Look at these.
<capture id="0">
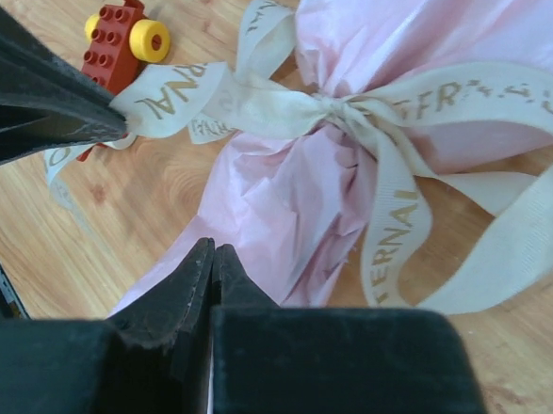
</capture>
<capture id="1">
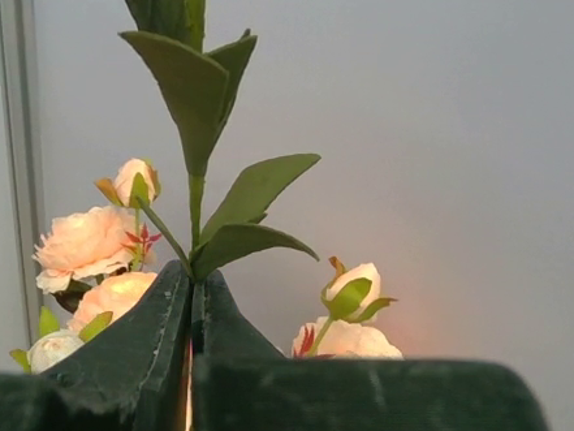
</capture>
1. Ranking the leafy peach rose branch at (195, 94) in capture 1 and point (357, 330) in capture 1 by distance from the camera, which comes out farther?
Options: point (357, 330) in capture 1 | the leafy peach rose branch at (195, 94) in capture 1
point (357, 330) in capture 1
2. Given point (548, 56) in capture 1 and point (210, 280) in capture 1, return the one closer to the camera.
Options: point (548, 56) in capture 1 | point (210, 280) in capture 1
point (210, 280) in capture 1
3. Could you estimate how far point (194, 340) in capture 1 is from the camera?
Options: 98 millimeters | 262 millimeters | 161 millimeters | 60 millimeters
98 millimeters
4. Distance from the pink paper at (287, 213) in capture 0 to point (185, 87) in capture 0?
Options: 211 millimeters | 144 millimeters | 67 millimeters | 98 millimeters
67 millimeters
